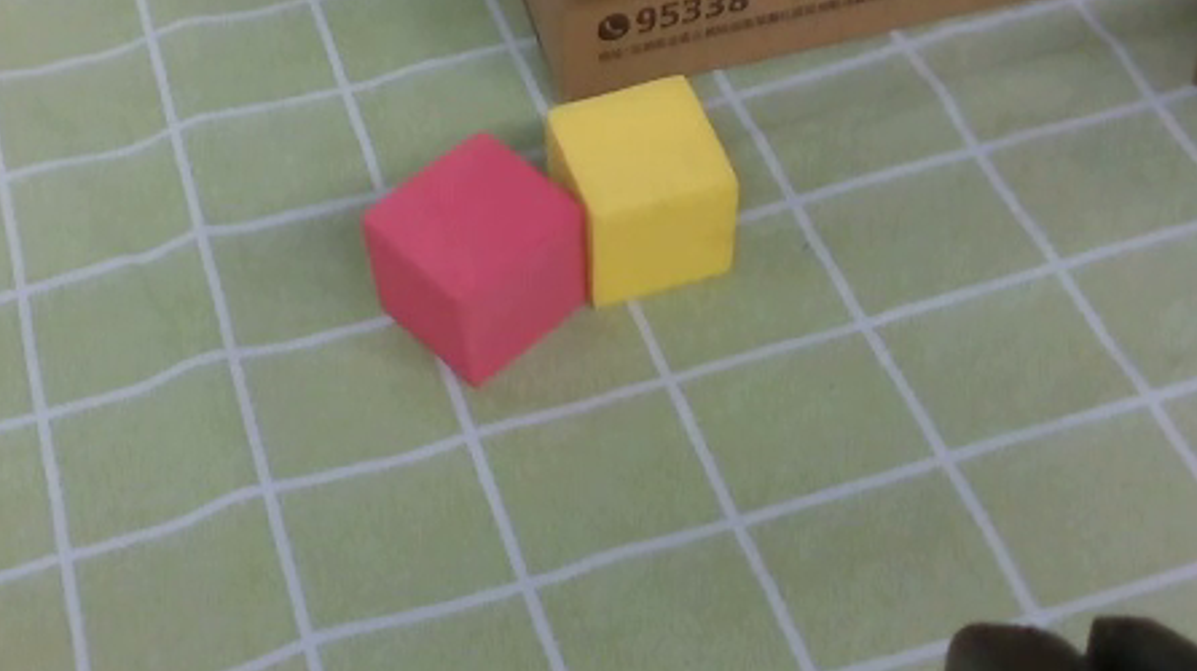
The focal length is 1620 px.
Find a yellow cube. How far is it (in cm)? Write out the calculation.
Pixel: (645, 181)
Edge pixels: (620, 93), (676, 286)
Size in pixels = sqrt((676 - 620)^2 + (286 - 93)^2) = 201 px
Actual size: about 5.1 cm
Depth = focal length * actual size / size in pixels = 1620 * 5.1 / 201 = 41.1 cm
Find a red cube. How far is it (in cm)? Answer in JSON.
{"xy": [479, 250], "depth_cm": 38.2}
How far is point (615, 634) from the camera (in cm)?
35.8
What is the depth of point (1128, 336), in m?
0.396
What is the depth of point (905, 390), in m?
0.392
